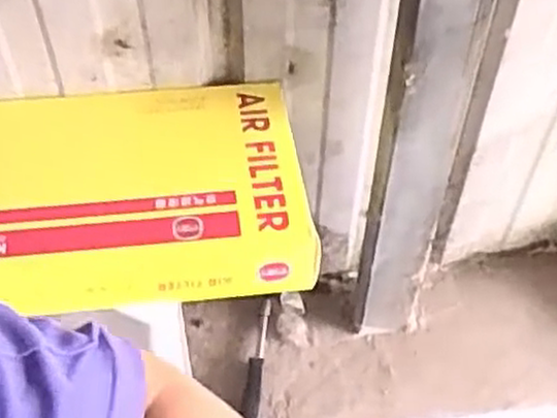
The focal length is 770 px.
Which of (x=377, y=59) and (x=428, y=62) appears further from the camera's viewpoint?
(x=377, y=59)

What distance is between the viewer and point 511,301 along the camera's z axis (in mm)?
896

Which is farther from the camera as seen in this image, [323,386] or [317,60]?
[323,386]

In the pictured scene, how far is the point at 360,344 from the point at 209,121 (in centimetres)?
36.6

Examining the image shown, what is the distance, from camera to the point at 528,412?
2.716 ft

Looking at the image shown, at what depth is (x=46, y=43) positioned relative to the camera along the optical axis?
590mm

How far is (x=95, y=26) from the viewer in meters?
0.58

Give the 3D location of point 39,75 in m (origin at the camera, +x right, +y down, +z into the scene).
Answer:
(-0.193, -0.107, 0.611)

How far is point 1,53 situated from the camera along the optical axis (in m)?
0.59

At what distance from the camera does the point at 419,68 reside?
54.9cm

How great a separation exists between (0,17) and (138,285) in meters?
0.23

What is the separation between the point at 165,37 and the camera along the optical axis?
0.59m

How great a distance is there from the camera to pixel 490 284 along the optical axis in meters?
0.91

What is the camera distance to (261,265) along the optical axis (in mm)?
542

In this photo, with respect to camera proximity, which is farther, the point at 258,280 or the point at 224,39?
the point at 224,39

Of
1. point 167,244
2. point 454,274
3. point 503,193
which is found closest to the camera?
point 167,244

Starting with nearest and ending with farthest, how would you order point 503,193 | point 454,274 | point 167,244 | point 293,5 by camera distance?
point 167,244
point 293,5
point 503,193
point 454,274

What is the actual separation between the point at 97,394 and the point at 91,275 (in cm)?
23.3

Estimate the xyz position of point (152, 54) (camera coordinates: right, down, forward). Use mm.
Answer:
(-100, -123, 602)

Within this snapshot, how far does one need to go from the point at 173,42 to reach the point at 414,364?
0.46 m

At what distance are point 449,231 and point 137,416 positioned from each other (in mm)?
598

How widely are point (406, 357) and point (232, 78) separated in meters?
0.39

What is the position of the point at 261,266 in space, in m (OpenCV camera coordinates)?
(-0.012, 0.041, 0.543)
